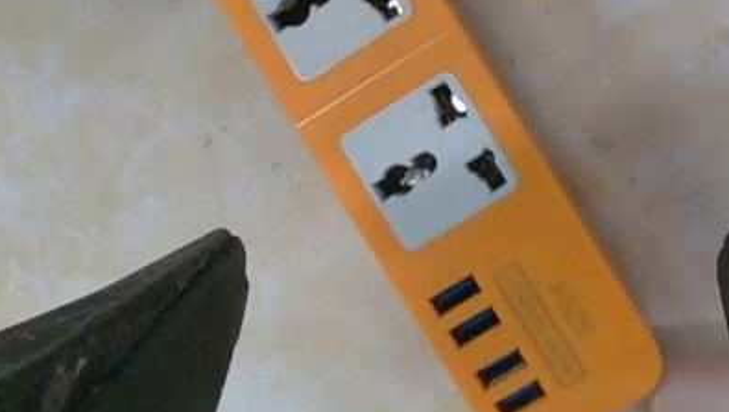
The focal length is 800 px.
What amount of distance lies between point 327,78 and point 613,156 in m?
0.083

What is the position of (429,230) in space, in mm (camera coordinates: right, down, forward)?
(16, 6, 199)

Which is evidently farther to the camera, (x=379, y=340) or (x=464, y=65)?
(x=379, y=340)

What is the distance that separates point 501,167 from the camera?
192mm

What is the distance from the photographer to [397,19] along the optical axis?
19.3 centimetres

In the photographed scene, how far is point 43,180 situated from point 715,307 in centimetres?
20.5

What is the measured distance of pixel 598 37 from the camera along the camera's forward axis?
216 mm

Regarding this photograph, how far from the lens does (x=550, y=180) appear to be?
19.0 centimetres

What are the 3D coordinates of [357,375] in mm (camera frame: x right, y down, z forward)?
(-1, 50, 244)

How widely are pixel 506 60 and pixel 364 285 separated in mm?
78

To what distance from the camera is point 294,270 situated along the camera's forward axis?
0.246m

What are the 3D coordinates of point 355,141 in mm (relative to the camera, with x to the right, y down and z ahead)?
(-2, -16, 200)

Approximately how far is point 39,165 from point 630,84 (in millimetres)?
180

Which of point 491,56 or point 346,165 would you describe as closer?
point 346,165

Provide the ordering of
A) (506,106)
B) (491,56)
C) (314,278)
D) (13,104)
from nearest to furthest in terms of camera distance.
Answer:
(506,106) < (491,56) < (314,278) < (13,104)

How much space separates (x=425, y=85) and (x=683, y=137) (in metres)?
0.077

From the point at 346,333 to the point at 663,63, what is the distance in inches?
4.76

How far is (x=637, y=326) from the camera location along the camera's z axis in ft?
0.625

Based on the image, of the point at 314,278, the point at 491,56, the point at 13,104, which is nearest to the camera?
the point at 491,56

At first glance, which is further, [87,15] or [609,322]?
[87,15]

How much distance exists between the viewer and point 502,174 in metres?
0.193

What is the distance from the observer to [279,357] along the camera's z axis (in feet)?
0.819

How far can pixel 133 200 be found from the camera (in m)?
0.257
